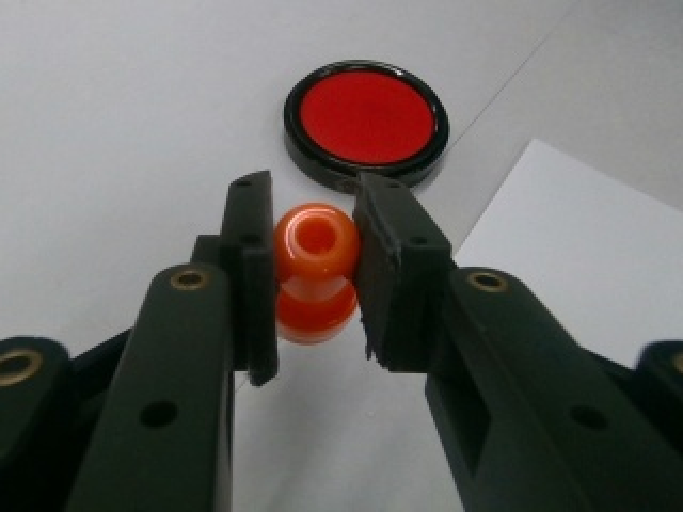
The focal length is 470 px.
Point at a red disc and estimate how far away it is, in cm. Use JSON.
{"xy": [368, 120], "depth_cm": 19.1}
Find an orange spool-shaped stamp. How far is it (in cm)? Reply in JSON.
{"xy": [316, 240], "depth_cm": 10.6}
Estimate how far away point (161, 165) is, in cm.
19.2
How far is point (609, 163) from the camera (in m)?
0.198
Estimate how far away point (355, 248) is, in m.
0.105
